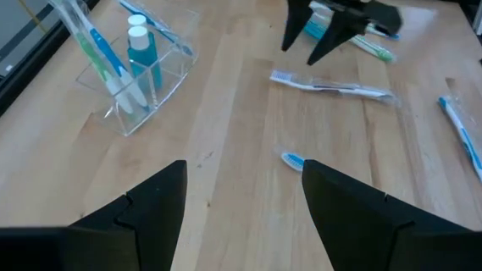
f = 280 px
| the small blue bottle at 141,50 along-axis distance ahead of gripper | 255 mm |
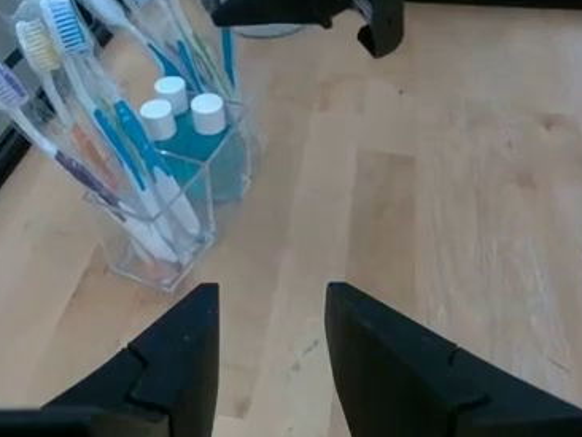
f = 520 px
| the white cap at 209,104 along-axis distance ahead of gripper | 261 mm |
